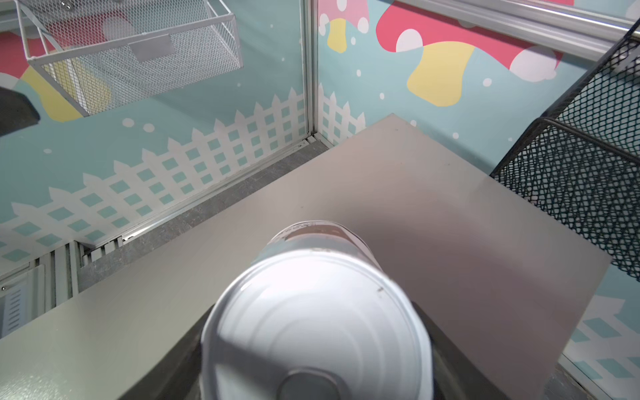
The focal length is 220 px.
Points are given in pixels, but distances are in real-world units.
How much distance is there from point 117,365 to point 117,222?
0.63m

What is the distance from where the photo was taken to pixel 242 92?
598 mm

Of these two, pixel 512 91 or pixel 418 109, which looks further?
pixel 418 109

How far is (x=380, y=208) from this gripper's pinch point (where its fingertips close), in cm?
11.5

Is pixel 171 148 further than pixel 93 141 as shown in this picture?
Yes

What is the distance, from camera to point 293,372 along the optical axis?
73 mm

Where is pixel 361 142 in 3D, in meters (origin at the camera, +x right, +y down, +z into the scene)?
(0.049, -0.048, 0.236)

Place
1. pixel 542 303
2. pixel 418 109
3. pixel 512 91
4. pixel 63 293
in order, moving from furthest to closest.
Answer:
pixel 63 293
pixel 418 109
pixel 512 91
pixel 542 303

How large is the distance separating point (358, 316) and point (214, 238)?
139mm

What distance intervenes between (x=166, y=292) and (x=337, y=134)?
65.1cm

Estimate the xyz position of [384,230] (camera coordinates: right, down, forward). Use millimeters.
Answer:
(55, 29, 177)

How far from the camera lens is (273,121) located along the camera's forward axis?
71.9 cm

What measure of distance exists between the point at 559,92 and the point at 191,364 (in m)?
0.45

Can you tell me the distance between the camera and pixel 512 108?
0.34 m

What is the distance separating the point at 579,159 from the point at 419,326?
0.20 m

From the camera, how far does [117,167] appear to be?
1.710 feet

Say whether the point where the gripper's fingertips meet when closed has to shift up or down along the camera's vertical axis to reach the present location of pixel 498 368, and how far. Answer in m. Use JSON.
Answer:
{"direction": "down", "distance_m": 0.044}

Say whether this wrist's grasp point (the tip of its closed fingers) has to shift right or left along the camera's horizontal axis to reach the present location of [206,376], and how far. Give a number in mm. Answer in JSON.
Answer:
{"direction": "left", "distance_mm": 34}

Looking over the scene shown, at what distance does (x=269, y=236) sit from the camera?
6.93 inches

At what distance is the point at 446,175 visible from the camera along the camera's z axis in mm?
207

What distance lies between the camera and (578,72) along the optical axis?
268 mm

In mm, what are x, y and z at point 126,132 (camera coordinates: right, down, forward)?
(-413, -120, 490)

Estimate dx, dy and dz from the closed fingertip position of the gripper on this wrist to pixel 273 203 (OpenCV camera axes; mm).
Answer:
(-35, -41, 99)

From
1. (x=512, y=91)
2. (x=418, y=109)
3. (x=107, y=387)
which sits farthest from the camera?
(x=418, y=109)

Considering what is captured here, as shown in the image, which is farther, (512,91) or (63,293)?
(63,293)

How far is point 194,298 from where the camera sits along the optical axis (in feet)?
0.49

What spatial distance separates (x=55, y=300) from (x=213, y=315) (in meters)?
0.71
